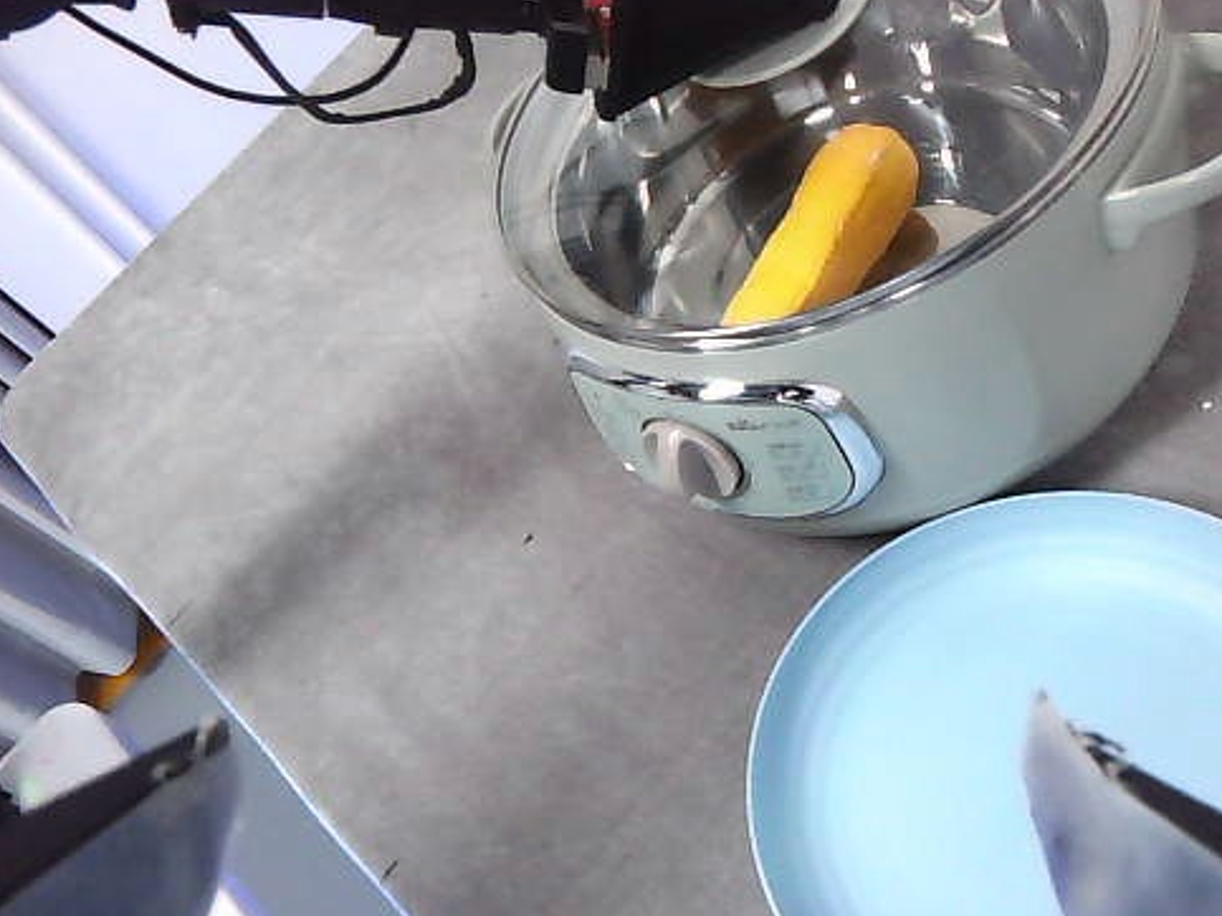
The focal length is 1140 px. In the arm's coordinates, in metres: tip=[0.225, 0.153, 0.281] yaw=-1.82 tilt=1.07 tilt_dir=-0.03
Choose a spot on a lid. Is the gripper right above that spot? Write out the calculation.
Lid: at (1005, 31)
Spot straight below the gripper: below the picture
Offset right in the picture: about 0.092 m
Offset up in the picture: about 0.377 m
Picture right, in the arm's axes = (cos(yaw), sin(yaw)) = (cos(-1.82), sin(-1.82)) = (-0.247, -0.969)
Picture up, in the arm's axes = (-sin(yaw), cos(yaw)) = (0.969, -0.247)
Move = offset right * picture right + offset up * picture up = 0.092 * (-0.247, -0.969) + 0.377 * (0.969, -0.247) = (0.343, -0.182) m
Goal = tip + move = (0.225, 0.153) + (0.343, -0.182) = (0.568, -0.029) m
Distance to move = sqrt(0.343^2 + (-0.182)^2) = 0.388 m
Lined up (within 0.02 m)? 0.388 >= 0.02, so no
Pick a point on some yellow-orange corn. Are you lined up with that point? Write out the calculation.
Yellow-orange corn: at (823, 216)
Spot straight below the gripper: below the picture
Offset right in the picture: about 0.010 m
Offset up in the picture: about 0.308 m
Picture right, in the arm's axes = (cos(yaw), sin(yaw)) = (cos(-1.82), sin(-1.82)) = (-0.247, -0.969)
Picture up, in the arm's axes = (-sin(yaw), cos(yaw)) = (0.969, -0.247)
Move = offset right * picture right + offset up * picture up = 0.010 * (-0.247, -0.969) + 0.308 * (0.969, -0.247) = (0.296, -0.086) m
Goal = tip + move = (0.225, 0.153) + (0.296, -0.086) = (0.521, 0.067) m
Distance to move = sqrt(0.296^2 + (-0.086)^2) = 0.308 m
Lined up (within 0.02 m)? 0.308 >= 0.02, so no
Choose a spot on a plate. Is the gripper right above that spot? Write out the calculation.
Plate: at (927, 788)
Spot straight below the gripper: below the picture
Offset right in the picture: about 0.006 m
Offset up in the picture: about 0.109 m
Picture right, in the arm's axes = (cos(yaw), sin(yaw)) = (cos(-1.82), sin(-1.82)) = (-0.247, -0.969)
Picture up, in the arm's axes = (-sin(yaw), cos(yaw)) = (0.969, -0.247)
Move = offset right * picture right + offset up * picture up = 0.006 * (-0.247, -0.969) + 0.109 * (0.969, -0.247) = (0.104, -0.033) m
Goal = tip + move = (0.225, 0.153) + (0.104, -0.033) = (0.329, 0.120) m
Distance to move = sqrt(0.104^2 + (-0.033)^2) = 0.109 m
Lined up (within 0.02 m)? 0.109 >= 0.02, so no
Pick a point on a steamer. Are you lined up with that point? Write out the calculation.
Steamer: at (924, 355)
Spot straight below the gripper: below the picture
Offset right in the picture: about 0.037 m
Offset up in the picture: about 0.202 m
Picture right, in the arm's axes = (cos(yaw), sin(yaw)) = (cos(-1.82), sin(-1.82)) = (-0.247, -0.969)
Picture up, in the arm's axes = (-sin(yaw), cos(yaw)) = (0.969, -0.247)
Move = offset right * picture right + offset up * picture up = 0.037 * (-0.247, -0.969) + 0.202 * (0.969, -0.247) = (0.187, -0.086) m
Goal = tip + move = (0.225, 0.153) + (0.187, -0.086) = (0.412, 0.067) m
Distance to move = sqrt(0.187^2 + (-0.086)^2) = 0.206 m
Lined up (within 0.02 m)? 0.206 >= 0.02, so no
